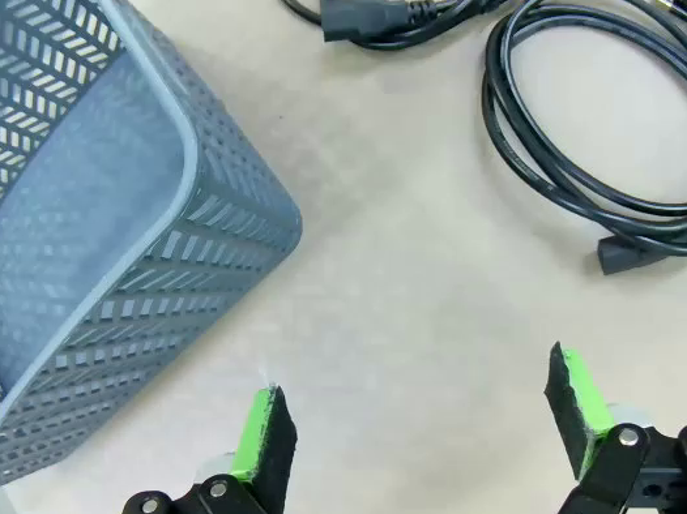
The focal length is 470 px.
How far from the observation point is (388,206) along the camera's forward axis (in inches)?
9.66

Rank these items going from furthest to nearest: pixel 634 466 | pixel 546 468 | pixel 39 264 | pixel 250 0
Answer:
pixel 39 264 > pixel 250 0 > pixel 546 468 > pixel 634 466

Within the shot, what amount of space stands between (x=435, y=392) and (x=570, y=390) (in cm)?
12.5

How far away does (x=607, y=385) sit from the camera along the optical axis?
0.210m

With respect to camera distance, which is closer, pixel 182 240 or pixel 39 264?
pixel 182 240

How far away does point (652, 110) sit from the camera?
0.213 metres

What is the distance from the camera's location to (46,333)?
29.9 cm

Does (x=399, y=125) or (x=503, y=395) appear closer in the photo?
(x=503, y=395)

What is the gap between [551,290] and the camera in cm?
22.2

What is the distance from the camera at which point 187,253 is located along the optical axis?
15.8 cm

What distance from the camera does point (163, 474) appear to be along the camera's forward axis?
0.267m

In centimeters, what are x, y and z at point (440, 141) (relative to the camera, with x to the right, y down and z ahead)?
(5.1, -6.1, 24.1)

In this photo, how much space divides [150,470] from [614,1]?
0.411 metres

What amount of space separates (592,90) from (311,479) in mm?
264

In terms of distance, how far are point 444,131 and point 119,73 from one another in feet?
0.755

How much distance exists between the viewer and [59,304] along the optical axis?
0.296 m

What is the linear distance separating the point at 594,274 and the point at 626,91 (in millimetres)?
104

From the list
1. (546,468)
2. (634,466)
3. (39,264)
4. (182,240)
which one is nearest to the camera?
(634,466)

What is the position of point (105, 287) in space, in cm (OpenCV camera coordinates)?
(-7.5, 0.9, 13.6)

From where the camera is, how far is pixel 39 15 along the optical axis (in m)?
0.227

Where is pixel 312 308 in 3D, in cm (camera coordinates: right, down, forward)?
(-1.6, 2.7, 25.1)

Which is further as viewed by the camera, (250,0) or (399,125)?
(250,0)

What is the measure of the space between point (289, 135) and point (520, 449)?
8.35 inches
